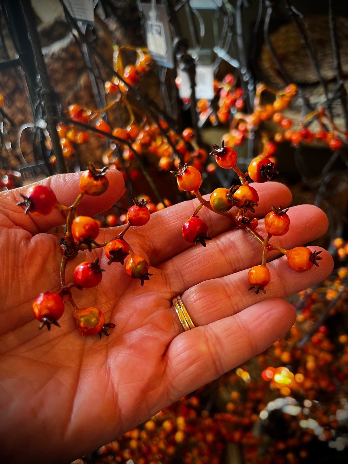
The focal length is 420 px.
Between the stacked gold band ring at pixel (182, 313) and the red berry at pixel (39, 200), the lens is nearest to the red berry.
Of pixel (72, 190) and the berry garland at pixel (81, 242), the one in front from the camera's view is the berry garland at pixel (81, 242).
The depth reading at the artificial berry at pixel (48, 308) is 19 centimeters.
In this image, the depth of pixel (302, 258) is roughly 22 centimeters.
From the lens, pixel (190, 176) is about 21 centimeters away.
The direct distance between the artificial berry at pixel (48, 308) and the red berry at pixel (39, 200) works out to 5 centimeters.
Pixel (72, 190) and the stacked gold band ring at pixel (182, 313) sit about 9 centimeters from each other.
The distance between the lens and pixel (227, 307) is 23 centimeters.
